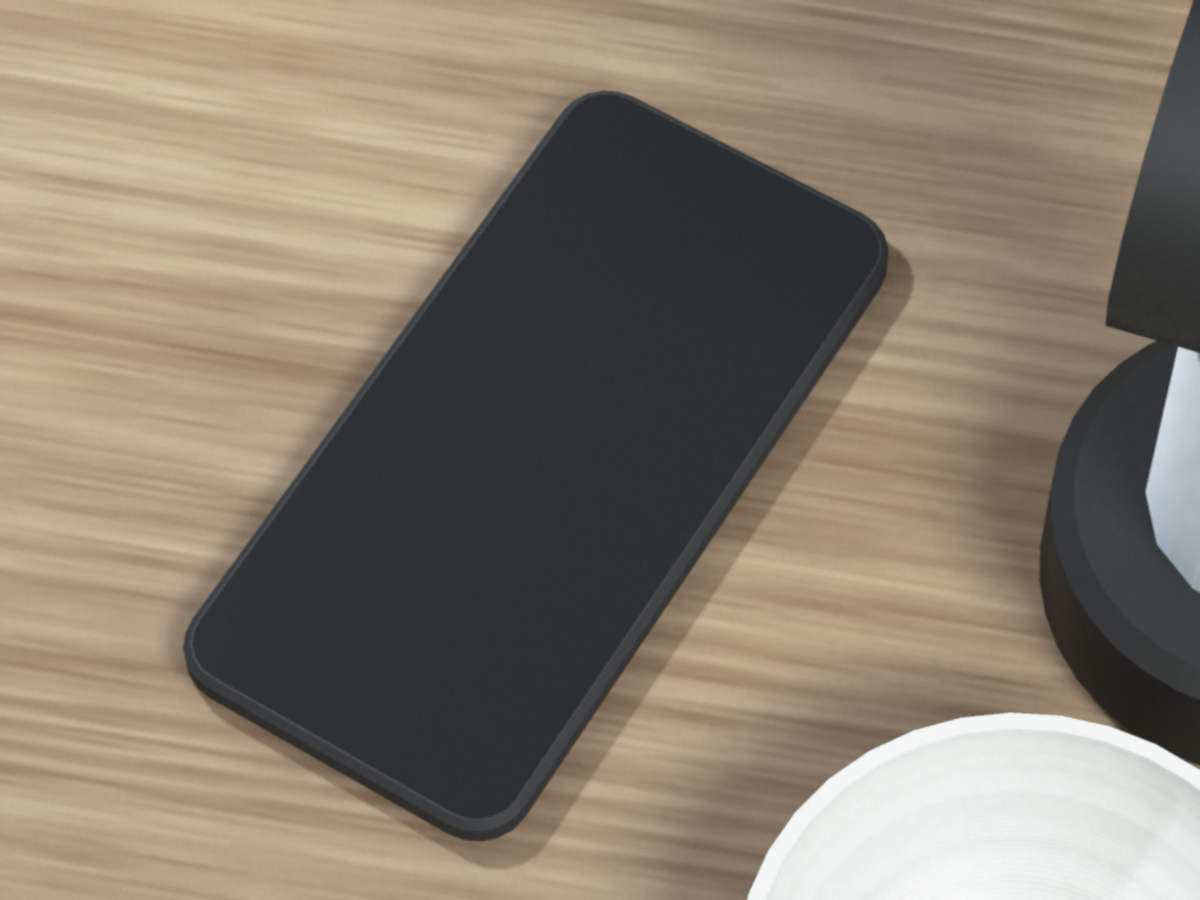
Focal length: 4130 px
| distance between pixel (764, 65) and the phone near (536, 464) | 10.9cm. |
| distance between pixel (137, 849) and pixel (718, 239) | 17.0cm. |
| distance between pixel (1006, 279) and pixel (296, 481) | 15.0cm. |
| distance between pixel (475, 146) and pixel (447, 155) | 0.6cm. |
| the phone near (536, 464) camera depth | 80.8cm. |
